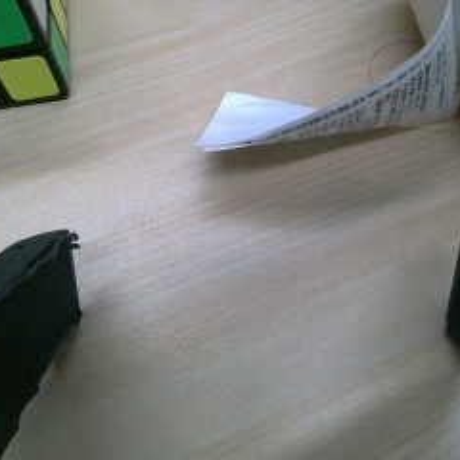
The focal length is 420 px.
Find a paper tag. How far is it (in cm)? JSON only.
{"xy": [413, 98], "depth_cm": 10.9}
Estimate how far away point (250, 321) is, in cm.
9.9
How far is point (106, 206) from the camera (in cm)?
11.3
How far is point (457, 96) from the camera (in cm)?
11.8
